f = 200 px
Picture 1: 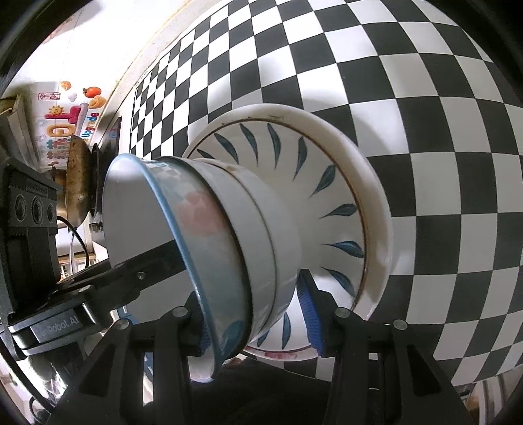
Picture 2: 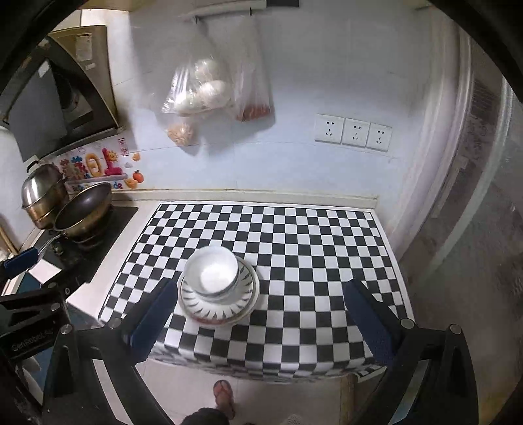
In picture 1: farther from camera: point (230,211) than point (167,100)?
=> no
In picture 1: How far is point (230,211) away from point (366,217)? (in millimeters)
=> 73mm
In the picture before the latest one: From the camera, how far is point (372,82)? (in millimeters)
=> 113mm
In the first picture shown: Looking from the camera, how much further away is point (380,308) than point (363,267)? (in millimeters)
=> 29mm
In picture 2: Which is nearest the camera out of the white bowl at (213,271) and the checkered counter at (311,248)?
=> the white bowl
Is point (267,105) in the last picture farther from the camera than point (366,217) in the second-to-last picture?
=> yes
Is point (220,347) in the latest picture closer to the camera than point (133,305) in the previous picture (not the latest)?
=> no
